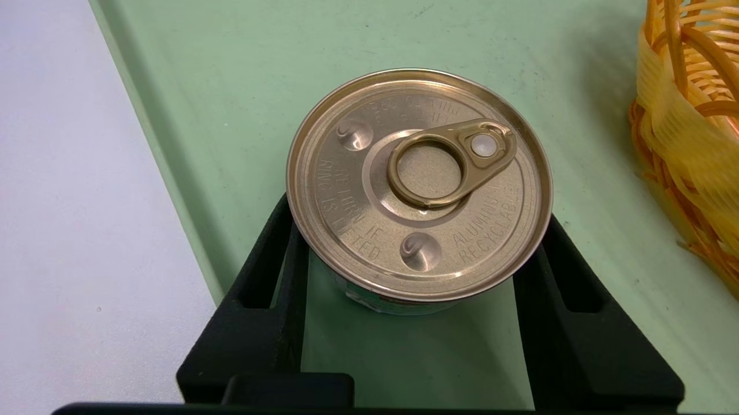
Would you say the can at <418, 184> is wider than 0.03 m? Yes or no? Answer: yes
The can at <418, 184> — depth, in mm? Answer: 94 mm
